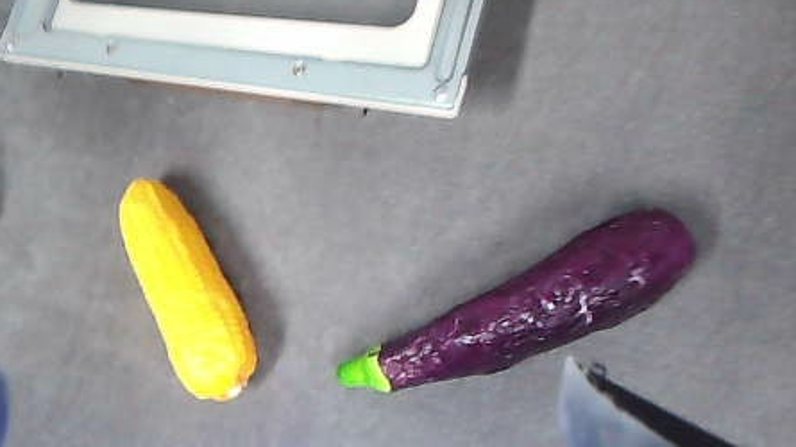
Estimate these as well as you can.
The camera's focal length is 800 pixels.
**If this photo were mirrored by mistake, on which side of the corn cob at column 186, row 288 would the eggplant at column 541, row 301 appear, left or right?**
left

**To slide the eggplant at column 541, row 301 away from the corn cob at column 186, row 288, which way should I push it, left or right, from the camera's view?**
right

